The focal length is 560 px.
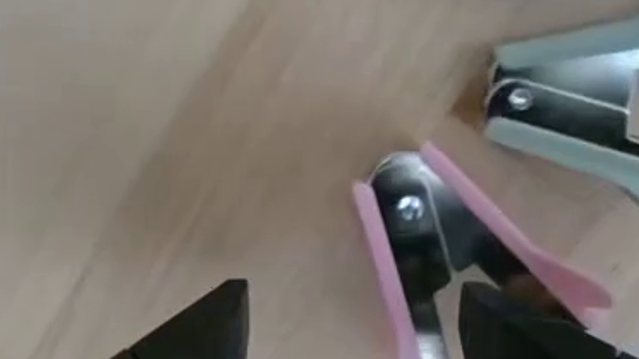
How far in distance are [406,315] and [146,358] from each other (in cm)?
7.1

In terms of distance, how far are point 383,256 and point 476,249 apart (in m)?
0.020

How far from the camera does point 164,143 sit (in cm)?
10.8

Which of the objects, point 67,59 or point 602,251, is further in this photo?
point 602,251

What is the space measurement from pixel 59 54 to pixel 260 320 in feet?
0.220

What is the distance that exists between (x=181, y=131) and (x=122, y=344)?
4.9 cm

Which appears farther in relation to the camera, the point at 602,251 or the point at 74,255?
the point at 602,251

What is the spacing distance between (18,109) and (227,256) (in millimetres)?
49

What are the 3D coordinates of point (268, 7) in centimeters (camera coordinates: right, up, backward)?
(-0.9, 3.1, -10.4)

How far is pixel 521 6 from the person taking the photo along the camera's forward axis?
0.112 metres

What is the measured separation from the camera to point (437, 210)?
0.118 meters

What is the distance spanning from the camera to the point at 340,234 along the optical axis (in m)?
0.119

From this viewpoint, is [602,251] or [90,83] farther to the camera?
[602,251]

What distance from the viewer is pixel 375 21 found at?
108 millimetres

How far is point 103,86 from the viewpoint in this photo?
10.3 cm

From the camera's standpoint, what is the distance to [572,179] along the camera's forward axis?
125 mm

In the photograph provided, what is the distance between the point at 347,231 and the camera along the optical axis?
0.119m

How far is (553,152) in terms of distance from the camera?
0.107 m

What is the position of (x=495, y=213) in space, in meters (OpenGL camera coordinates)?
(0.039, -0.008, -0.123)

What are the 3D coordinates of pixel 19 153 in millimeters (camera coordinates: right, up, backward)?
(-57, 5, -104)

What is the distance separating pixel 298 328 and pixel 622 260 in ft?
0.261
